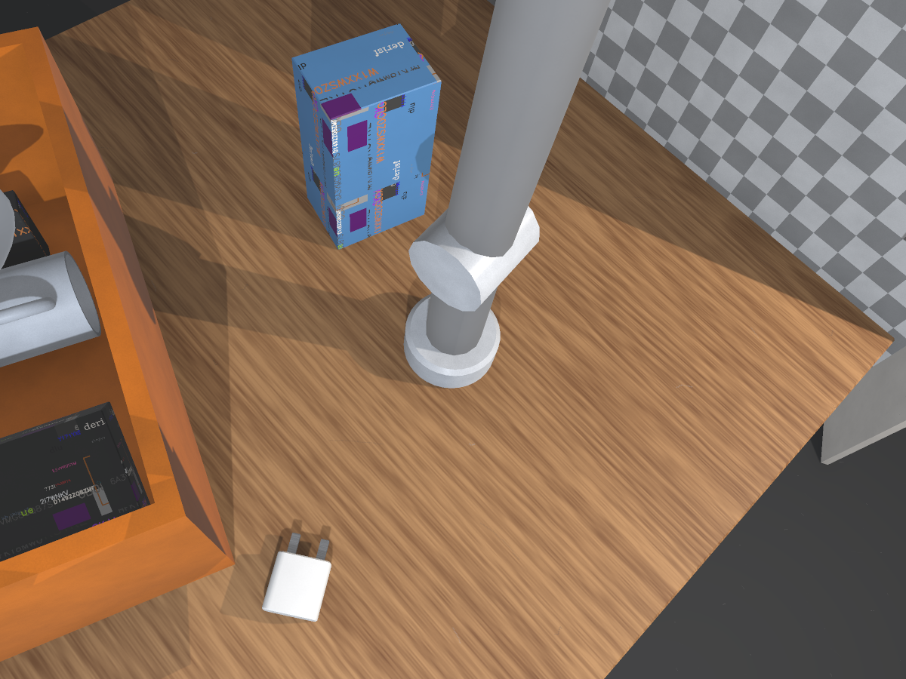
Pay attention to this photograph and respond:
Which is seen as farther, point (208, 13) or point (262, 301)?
point (208, 13)

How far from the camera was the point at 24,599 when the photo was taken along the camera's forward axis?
40.2 centimetres

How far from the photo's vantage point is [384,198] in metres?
0.639

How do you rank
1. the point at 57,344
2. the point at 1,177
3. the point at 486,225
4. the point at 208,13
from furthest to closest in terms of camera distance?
the point at 208,13
the point at 1,177
the point at 57,344
the point at 486,225

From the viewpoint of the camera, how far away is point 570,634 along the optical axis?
1.809 feet

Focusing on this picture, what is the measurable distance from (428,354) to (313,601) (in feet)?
0.676

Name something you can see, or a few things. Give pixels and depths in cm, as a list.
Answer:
- box (366,132): 55.0 cm

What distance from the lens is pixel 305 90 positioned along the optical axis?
54.3 cm

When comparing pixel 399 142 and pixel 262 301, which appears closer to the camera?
pixel 399 142

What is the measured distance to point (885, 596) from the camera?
1332 mm

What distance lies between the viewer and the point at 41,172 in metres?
0.627

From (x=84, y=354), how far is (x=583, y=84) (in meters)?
0.564

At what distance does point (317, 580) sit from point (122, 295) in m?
0.239

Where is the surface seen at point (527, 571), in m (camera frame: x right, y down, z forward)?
(0.058, 0.180, 0.568)

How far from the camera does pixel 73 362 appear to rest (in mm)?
596

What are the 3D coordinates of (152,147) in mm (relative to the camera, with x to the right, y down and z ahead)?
(-286, -183, 698)

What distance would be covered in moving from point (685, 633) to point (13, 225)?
1200 millimetres

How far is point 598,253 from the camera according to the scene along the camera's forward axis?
703mm
